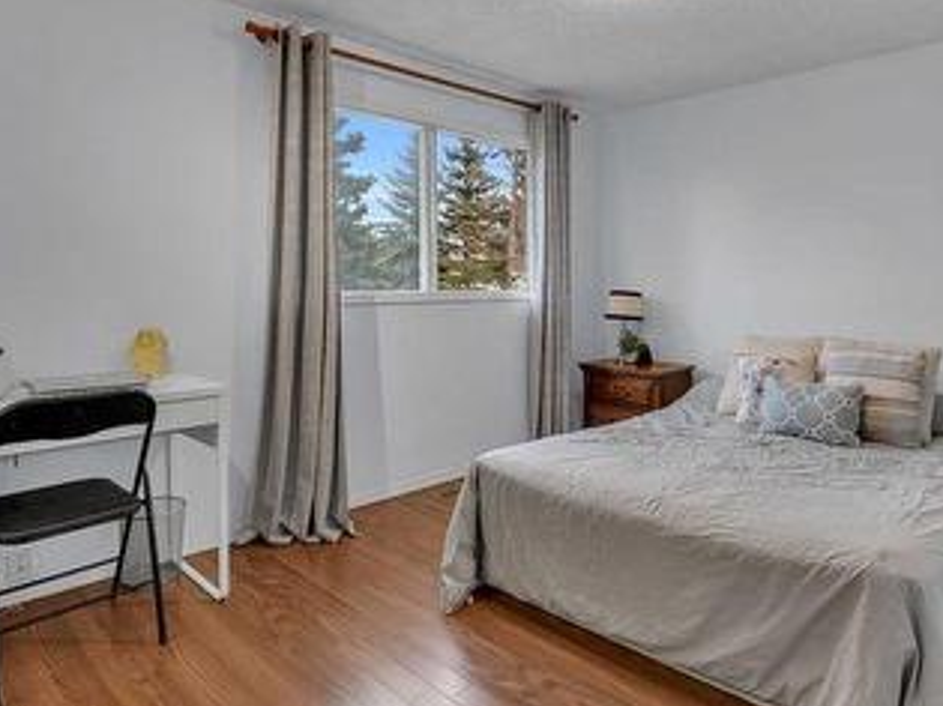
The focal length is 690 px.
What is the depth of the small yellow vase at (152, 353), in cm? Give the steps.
Opposite edges: (149, 326), (149, 380)
True span ≈ 20.6 cm
Span in the image = 380 - 326 = 54 px
Distance = focal length · true span / span in the image = 690 · 20.6 / 54 = 263.2 cm
